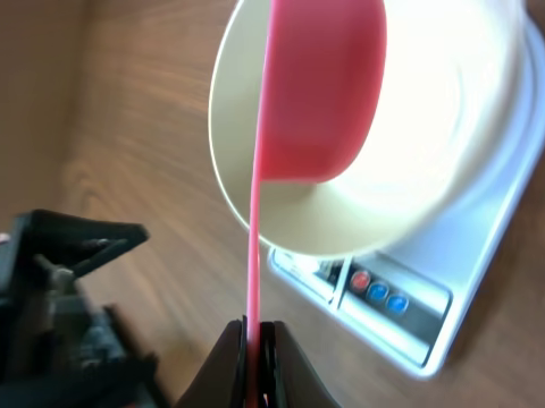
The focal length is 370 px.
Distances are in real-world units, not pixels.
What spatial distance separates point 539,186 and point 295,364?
0.190m

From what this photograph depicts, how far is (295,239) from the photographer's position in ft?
0.650

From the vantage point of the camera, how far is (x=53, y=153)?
0.819 metres

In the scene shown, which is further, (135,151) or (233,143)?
(135,151)

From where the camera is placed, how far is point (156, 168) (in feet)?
1.665

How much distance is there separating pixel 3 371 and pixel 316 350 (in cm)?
21.4

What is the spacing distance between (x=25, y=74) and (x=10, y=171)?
0.215 m

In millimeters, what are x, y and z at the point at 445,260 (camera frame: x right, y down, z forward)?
(96, 31, 208)

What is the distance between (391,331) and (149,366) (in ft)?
0.487

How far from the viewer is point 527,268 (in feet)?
0.654

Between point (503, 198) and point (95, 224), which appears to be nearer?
point (503, 198)

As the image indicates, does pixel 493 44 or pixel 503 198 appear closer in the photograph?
pixel 493 44

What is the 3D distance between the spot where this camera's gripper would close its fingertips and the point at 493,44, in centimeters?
11.9

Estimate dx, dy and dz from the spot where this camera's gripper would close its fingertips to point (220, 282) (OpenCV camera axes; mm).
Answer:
(-52, 50, 299)

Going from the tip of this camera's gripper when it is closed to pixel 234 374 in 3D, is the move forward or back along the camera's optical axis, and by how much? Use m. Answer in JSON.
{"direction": "back", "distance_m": 0.030}

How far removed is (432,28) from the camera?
19.2 cm

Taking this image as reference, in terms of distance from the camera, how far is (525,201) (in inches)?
7.90

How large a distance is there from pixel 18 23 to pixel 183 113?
0.491 m

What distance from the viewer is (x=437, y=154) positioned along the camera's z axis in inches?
7.57

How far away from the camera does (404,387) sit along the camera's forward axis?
246 millimetres

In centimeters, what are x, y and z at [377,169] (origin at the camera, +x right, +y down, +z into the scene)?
(6.1, -2.0, 21.7)

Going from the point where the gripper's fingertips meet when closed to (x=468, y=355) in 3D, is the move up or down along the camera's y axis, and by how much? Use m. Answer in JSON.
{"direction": "down", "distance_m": 0.054}

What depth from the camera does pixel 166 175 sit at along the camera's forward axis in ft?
1.592

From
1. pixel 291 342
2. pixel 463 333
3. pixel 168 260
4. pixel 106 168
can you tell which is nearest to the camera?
pixel 291 342

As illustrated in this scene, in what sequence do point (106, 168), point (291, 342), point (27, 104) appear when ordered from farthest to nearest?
point (27, 104), point (106, 168), point (291, 342)

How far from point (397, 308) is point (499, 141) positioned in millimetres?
113

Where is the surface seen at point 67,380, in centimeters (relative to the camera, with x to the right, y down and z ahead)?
(-10.5, 9.1, 18.3)
